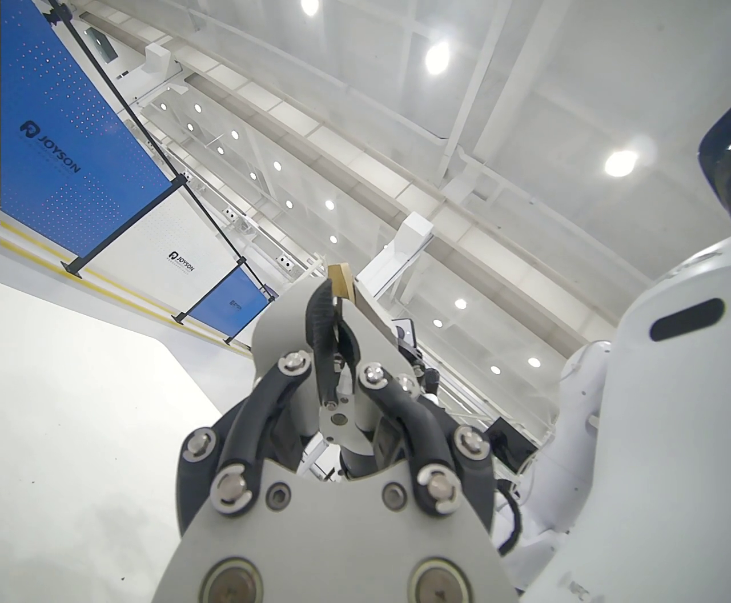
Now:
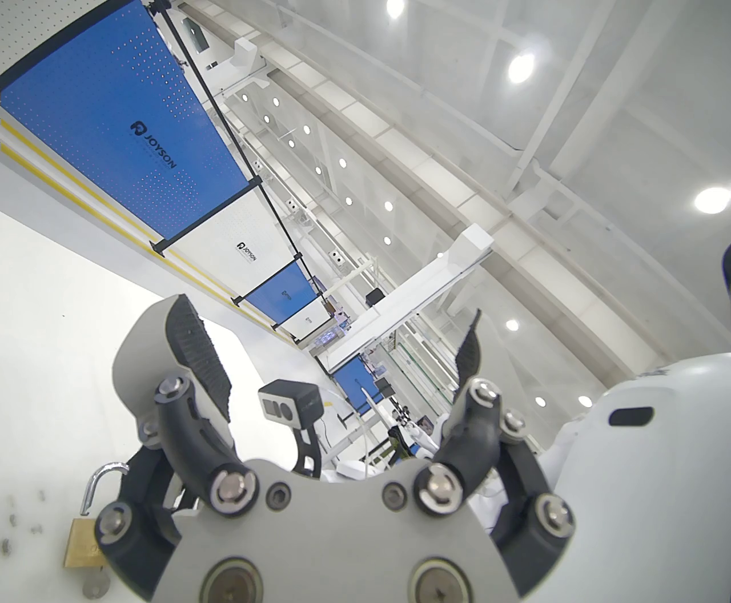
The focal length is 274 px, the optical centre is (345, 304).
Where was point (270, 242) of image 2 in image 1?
[207, 249]
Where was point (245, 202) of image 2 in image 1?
[171, 205]
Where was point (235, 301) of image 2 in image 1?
[177, 319]
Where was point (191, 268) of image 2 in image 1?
[117, 288]
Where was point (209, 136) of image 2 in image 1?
[118, 133]
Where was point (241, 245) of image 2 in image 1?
[173, 255]
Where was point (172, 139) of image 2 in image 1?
[74, 140]
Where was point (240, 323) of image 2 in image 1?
[187, 342]
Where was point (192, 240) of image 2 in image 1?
[114, 256]
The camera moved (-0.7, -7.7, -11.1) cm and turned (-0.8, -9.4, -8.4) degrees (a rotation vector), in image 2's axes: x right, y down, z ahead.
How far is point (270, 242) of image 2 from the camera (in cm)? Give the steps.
In image 1: (207, 249)
Lens distortion: small
Corrected for the turn = (207, 249) rotated by (0.8, 9.4, 8.4) degrees = (268, 233)
Shift in y = 233 - 242 = -9 px, too small to triangulate
Depth by eye ≈ 327.6 cm
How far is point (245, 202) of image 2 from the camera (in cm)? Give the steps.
In image 1: (171, 205)
Lens distortion: small
Corrected for the turn = (171, 205) rotated by (0.8, 9.4, 8.4) degrees = (243, 189)
Shift in y = 189 - 202 = -13 px
Pixels from centre = 189 - 304 = -115 px
Depth = (focal length · move down - pixels from centre · move ahead) / shift = (274 · (-7.7) - (-115) · (-11.1)) / (-13) = (-2109.8 - 1276.5) / (-13) = -3386.3 / (-13) = 260.5 cm
